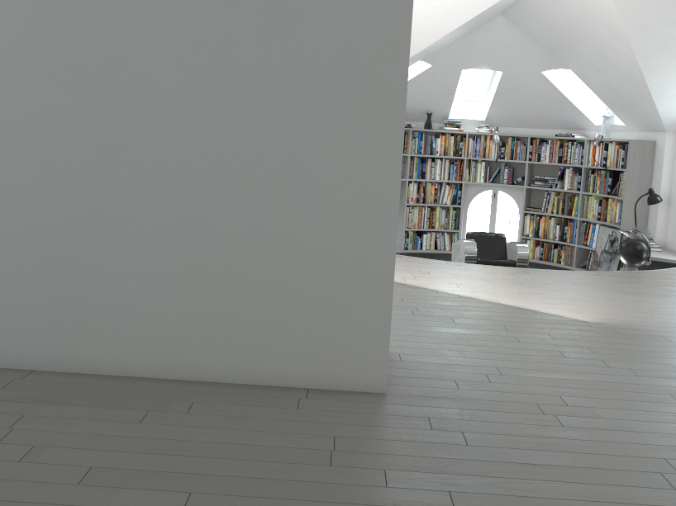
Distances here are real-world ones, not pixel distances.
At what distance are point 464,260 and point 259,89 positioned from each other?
6.35 metres

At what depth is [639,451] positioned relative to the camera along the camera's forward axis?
9.81ft

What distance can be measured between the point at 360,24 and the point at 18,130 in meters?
1.62

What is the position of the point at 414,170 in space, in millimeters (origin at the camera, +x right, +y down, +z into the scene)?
(1183, -1281, 11304)

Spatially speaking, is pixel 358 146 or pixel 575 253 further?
pixel 575 253

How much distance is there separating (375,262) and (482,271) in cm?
369

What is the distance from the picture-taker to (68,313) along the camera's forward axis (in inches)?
134

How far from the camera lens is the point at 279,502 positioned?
240 cm

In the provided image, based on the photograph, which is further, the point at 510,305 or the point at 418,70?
the point at 418,70

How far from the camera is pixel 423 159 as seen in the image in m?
11.3

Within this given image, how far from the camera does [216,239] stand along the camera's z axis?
335cm

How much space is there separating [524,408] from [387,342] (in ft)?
2.24

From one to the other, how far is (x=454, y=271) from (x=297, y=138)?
3779 mm

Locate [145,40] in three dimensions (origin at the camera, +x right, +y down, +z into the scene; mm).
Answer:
(-860, -950, 3213)

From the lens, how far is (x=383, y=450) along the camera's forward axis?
112 inches

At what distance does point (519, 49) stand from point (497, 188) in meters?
2.65

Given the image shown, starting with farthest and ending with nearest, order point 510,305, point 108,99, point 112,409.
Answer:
point 510,305
point 108,99
point 112,409

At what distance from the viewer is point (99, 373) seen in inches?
136

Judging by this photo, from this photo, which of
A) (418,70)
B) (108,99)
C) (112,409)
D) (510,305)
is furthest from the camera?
(418,70)

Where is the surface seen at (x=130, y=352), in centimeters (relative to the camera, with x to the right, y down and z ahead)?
(-97, 47, 344)

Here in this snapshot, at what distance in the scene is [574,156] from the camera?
10658 mm

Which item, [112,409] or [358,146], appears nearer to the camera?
[112,409]

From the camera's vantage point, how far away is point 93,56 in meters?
3.23
